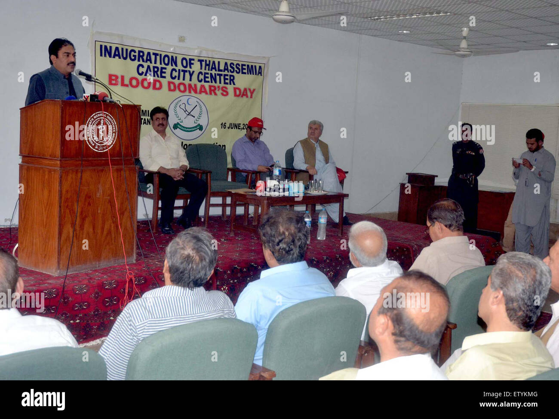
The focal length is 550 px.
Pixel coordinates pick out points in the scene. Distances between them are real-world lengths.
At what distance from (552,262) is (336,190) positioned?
4084 mm

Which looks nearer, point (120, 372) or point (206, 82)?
point (120, 372)

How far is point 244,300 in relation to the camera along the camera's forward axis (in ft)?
7.18

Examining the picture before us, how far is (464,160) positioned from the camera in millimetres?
6793

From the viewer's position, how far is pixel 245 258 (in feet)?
14.0

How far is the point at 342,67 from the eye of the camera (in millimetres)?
7797

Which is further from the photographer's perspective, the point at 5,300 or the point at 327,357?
the point at 327,357

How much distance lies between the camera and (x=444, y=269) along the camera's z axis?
122 inches

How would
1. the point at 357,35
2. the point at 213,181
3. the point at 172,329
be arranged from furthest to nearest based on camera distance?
the point at 357,35, the point at 213,181, the point at 172,329

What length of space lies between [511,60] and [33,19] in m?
6.92

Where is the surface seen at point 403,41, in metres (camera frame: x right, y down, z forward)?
(1.88, -2.55, 8.42)

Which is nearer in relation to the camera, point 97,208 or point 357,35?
point 97,208

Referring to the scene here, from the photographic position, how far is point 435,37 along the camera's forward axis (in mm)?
7930

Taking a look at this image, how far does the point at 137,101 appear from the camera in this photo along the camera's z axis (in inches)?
236

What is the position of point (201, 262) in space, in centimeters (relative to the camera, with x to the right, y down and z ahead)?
(-29, 20, 205)

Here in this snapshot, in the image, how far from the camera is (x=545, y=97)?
8250 mm

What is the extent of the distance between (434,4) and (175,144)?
311cm

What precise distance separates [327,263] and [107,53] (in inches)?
124

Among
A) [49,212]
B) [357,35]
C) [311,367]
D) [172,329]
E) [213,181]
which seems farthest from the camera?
[357,35]

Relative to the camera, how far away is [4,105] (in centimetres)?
513

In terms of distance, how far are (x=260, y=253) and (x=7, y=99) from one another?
2807mm

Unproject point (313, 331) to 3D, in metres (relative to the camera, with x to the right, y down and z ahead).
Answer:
(0.12, 0.43, 1.94)

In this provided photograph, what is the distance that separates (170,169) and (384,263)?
2.89 metres
